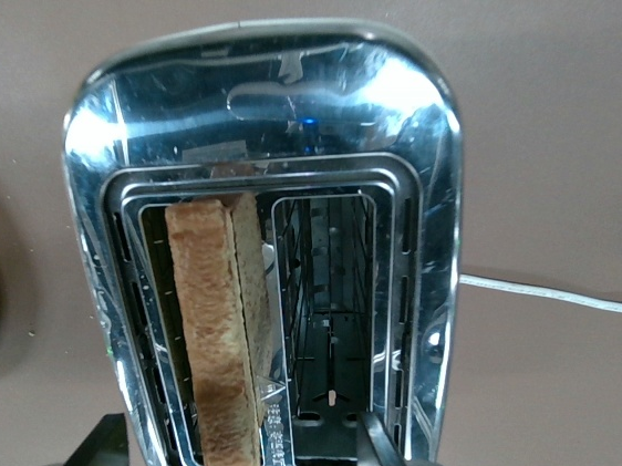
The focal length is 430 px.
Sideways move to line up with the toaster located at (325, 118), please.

right by 1.1 in

